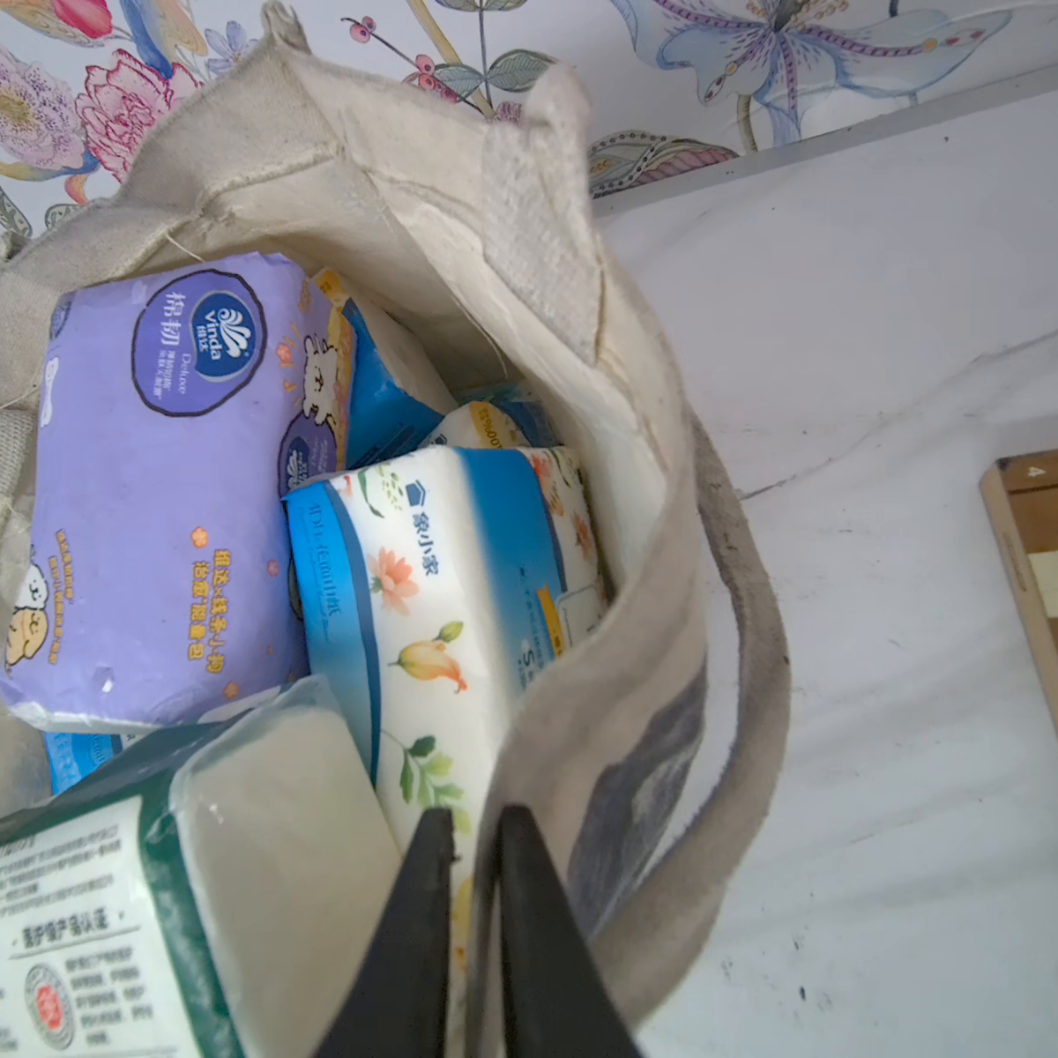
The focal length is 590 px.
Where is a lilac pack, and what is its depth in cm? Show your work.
Position in the image: (166, 513)
Endpoints: (144, 727), (214, 262)
Size in pixels = sqrt((214 - 144)**2 + (727 - 262)**2) = 470 px
True size ~ 12.9 cm
Depth = focal length * true size / size in pixels = 590 * 12.9 / 470 = 16.2 cm
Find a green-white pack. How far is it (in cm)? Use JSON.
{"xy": [55, 926], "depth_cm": 12.1}
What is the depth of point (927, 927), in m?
0.26
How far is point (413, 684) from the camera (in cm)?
14.1
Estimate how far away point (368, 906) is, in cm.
13.0
